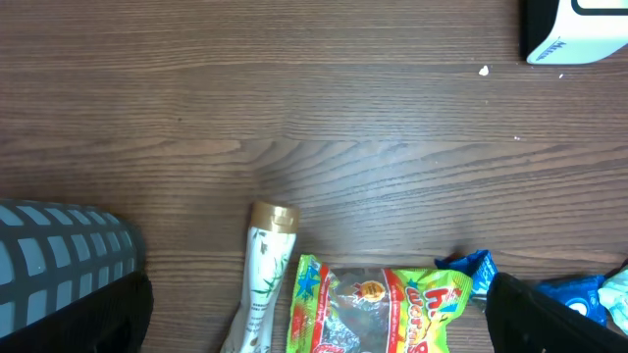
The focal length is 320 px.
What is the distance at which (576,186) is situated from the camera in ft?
1.170

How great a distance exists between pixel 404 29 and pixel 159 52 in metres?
0.283

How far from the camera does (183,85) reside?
0.360 m

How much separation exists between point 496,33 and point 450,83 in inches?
3.20

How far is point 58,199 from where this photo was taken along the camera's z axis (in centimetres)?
35.0

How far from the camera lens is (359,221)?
35.2 cm

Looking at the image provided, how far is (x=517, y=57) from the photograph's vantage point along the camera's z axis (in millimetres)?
365

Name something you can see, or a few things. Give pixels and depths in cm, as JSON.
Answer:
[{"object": "basket", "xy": [59, 244], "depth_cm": 21.0}, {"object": "tube", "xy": [262, 284], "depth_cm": 29.4}]

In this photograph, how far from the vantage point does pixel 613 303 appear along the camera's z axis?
326mm

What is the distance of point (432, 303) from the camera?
12.07 inches

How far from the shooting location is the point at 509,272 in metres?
0.350

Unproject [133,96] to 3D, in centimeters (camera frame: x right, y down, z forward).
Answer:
(-20.6, -9.2, 35.9)

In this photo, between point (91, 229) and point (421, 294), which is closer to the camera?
point (91, 229)

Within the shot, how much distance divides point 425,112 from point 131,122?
1.087 feet

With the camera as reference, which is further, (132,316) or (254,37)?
(254,37)

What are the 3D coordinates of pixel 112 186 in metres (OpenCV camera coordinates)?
(-0.226, 0.010, 0.352)

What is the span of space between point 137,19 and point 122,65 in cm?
5.7

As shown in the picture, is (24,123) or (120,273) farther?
(24,123)
